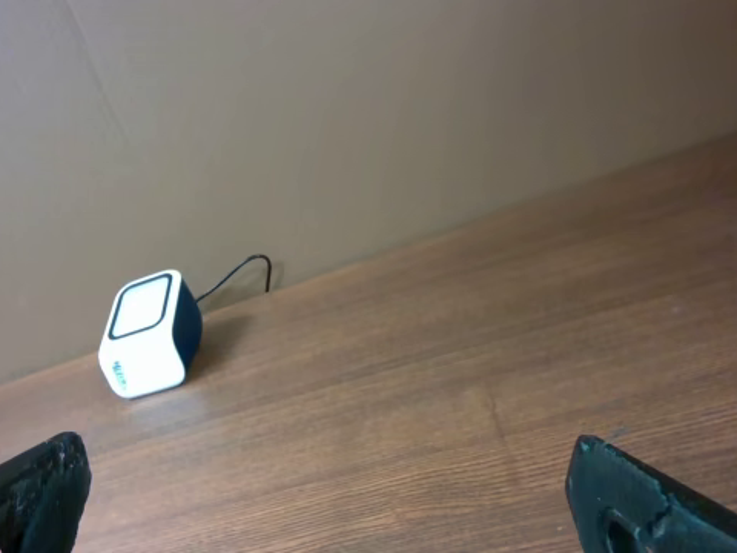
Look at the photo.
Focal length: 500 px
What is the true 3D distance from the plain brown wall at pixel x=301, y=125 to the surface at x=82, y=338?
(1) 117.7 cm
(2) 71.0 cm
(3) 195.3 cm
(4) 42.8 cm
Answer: 4
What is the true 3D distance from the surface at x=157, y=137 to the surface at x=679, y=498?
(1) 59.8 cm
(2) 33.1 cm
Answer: 1
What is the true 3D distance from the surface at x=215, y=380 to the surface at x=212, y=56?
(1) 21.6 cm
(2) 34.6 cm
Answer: 2
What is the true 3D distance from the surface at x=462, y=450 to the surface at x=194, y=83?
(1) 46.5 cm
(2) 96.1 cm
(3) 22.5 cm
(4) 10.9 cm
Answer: 1
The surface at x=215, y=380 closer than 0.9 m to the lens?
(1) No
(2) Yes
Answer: 2
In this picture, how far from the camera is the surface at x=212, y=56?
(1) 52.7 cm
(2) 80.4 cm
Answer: 1
